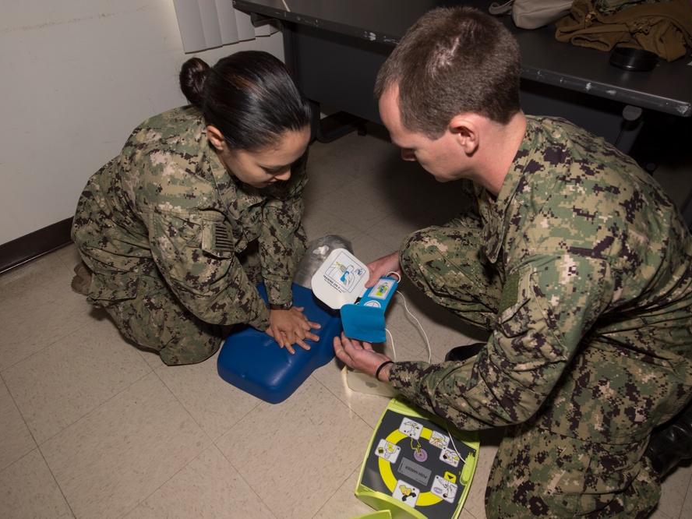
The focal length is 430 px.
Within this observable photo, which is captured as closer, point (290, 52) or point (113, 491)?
point (113, 491)

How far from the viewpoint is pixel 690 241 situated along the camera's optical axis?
940 mm

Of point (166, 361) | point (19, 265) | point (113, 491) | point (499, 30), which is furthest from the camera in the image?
point (19, 265)

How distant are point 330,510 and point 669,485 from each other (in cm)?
99

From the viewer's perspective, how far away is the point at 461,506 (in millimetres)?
1130

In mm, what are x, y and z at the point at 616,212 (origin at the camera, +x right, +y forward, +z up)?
(492, 777, 86)

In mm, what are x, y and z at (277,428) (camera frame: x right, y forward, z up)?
(-216, 1370, -539)

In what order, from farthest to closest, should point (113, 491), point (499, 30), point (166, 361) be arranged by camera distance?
point (166, 361)
point (113, 491)
point (499, 30)

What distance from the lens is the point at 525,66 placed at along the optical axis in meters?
1.31

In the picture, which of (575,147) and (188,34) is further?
(188,34)

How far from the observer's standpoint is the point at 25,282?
1805 millimetres

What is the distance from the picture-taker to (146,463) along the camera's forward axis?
1297 millimetres

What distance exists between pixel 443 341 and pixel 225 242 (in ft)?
2.91

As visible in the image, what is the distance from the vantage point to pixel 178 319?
1.45m

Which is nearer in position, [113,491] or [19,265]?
[113,491]

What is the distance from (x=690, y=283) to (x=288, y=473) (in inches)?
44.6

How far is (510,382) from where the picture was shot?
2.78 ft

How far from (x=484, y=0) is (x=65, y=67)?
1758 mm

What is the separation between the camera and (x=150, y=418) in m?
1.40

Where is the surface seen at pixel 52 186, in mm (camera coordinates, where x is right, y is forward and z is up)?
(-1219, 1804, 303)

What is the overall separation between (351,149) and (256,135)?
172cm

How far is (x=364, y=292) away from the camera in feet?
4.52

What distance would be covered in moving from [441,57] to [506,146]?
223 millimetres
